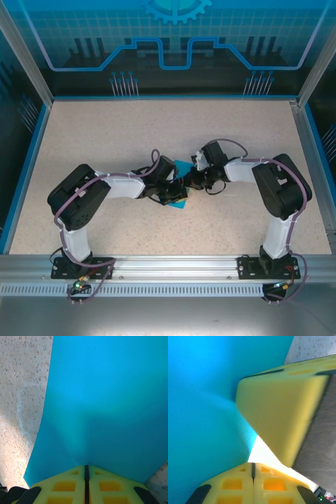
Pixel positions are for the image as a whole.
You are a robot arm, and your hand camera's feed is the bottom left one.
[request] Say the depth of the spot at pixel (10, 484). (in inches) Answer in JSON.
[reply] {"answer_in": 12}
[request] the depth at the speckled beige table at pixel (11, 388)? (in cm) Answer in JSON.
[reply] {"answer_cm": 17}
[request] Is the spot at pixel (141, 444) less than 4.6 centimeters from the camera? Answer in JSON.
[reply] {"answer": false}
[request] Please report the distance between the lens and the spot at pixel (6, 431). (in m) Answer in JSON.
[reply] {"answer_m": 0.23}
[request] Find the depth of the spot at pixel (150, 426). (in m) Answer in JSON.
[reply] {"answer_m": 0.06}
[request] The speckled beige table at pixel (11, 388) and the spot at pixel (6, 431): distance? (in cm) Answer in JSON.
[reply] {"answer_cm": 9}
